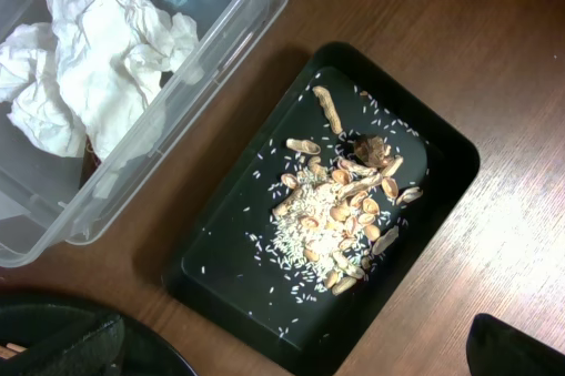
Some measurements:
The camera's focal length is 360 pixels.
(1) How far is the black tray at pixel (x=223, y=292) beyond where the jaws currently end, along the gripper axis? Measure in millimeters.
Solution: approx. 215 millimeters
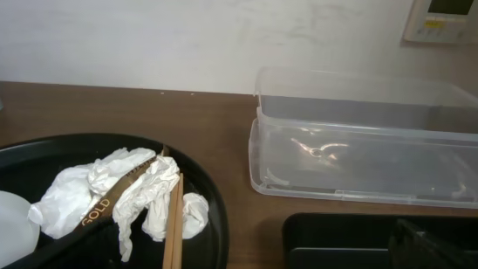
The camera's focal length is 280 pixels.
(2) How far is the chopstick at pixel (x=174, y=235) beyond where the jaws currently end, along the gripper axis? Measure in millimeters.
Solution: approx. 128 millimeters
